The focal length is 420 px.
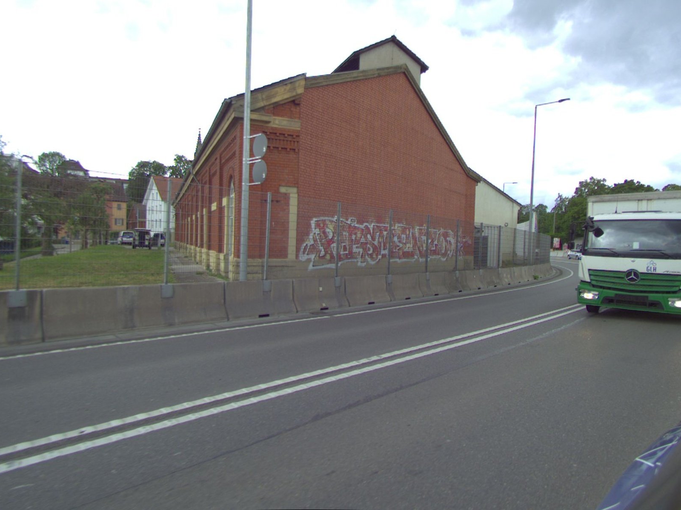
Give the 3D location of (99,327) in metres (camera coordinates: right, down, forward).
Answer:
(-4.33, 1.25, 7.31)

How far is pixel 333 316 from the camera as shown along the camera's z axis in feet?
33.2

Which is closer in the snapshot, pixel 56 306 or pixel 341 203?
pixel 56 306

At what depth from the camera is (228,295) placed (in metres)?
9.40

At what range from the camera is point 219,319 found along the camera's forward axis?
903cm

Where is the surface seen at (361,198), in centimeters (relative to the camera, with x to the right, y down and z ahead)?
(73, -197, 1535)

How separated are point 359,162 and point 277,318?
7.52m

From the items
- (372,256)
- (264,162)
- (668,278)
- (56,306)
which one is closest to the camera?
(56,306)

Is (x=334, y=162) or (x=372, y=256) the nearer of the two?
(x=334, y=162)

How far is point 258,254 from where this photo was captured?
1202 centimetres

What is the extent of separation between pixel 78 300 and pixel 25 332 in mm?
928

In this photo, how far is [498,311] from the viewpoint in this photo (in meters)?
11.4

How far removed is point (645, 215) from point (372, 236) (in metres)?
8.19

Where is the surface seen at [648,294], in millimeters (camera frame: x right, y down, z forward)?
(6971, 867, 10137)

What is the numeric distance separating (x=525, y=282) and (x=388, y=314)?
1467cm

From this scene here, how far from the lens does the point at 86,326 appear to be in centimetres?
717

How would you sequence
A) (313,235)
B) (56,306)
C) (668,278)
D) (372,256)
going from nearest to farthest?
(56,306), (668,278), (313,235), (372,256)

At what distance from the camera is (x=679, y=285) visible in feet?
32.3

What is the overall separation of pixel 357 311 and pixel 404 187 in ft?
27.3

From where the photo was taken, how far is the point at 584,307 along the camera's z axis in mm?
12429

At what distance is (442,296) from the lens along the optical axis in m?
15.4

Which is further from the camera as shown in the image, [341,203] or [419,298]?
[419,298]

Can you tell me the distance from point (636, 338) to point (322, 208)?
8.59 metres
